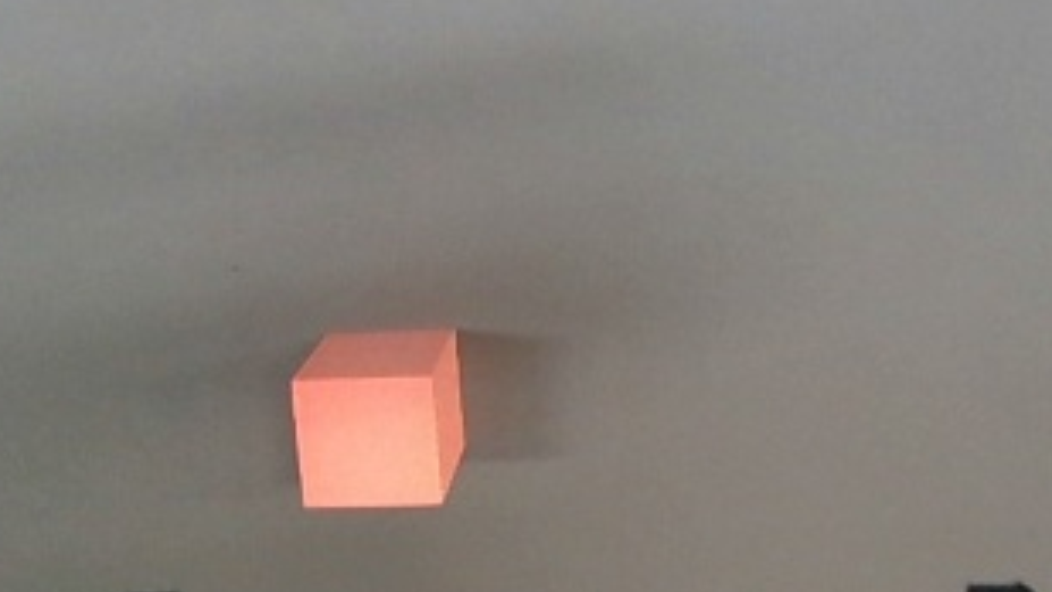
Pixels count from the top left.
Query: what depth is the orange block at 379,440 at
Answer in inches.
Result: Approx. 22.4 inches
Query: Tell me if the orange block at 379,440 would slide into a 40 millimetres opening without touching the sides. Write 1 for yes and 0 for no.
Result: 0
